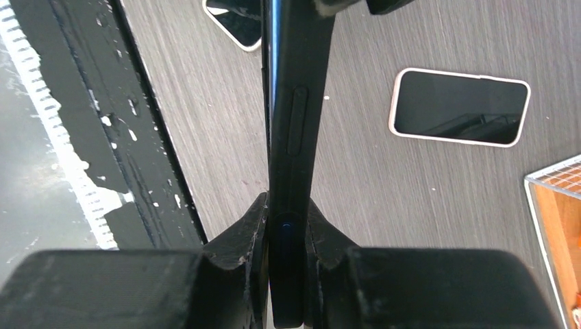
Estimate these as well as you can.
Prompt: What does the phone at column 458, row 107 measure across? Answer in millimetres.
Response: Close to 76 millimetres.

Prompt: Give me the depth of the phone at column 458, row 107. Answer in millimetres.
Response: It's 335 millimetres away.

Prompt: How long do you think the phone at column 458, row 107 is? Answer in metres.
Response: close to 0.156 metres

